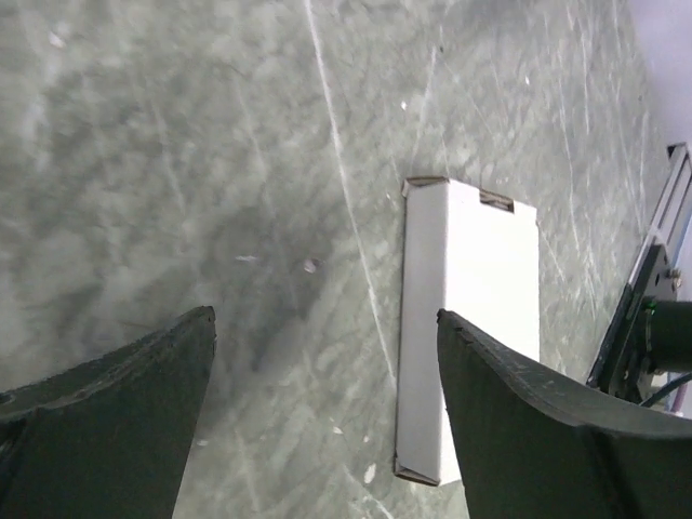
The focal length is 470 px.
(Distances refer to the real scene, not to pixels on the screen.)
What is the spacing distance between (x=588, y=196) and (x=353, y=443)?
29.0cm

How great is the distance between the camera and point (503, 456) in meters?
0.087

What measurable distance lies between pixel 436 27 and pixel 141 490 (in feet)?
0.821

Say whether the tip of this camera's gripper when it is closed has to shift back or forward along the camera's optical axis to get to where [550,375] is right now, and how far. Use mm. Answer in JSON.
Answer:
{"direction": "back", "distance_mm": 57}

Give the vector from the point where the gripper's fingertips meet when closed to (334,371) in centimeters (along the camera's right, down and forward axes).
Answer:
(0.2, 2.8, 4.3)

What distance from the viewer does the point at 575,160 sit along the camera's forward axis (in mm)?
360

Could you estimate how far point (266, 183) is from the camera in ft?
0.579

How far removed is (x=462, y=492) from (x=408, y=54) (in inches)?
8.96

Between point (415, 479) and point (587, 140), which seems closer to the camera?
point (415, 479)

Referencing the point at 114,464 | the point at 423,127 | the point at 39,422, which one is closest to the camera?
the point at 39,422

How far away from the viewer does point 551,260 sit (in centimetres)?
32.4

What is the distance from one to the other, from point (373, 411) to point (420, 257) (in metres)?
0.072

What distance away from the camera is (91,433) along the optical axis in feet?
0.251

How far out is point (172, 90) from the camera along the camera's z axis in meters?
0.154

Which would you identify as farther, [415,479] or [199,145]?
[415,479]

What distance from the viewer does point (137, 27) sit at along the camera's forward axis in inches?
5.83

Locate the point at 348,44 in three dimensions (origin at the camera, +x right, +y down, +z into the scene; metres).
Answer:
(0.001, -0.096, 0.208)

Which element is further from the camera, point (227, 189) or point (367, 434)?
point (367, 434)

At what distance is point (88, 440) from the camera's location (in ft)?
0.248

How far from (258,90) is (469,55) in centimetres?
15.2

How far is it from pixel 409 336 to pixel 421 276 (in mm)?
28

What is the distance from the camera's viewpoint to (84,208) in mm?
135

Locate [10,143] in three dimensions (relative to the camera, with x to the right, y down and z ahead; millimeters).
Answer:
(-90, -31, 124)

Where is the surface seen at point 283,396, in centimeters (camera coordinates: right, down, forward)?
(-2.3, 5.2, 17.6)

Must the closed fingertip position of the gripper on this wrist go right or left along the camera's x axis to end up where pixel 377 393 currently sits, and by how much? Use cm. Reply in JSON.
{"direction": "right", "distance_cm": 2.1}

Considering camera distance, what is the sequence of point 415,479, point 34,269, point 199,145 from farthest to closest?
point 415,479, point 199,145, point 34,269

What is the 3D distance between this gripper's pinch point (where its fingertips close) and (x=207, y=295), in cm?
4.2
